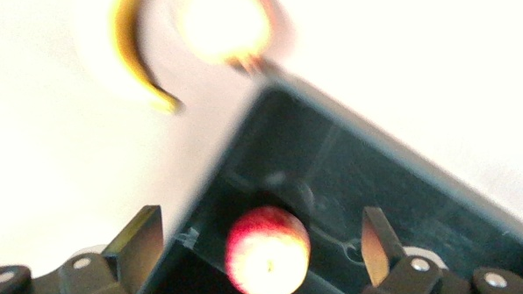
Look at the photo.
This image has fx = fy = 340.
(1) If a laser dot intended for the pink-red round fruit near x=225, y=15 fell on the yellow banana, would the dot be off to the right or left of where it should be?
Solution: left
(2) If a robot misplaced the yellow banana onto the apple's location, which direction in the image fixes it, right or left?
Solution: left
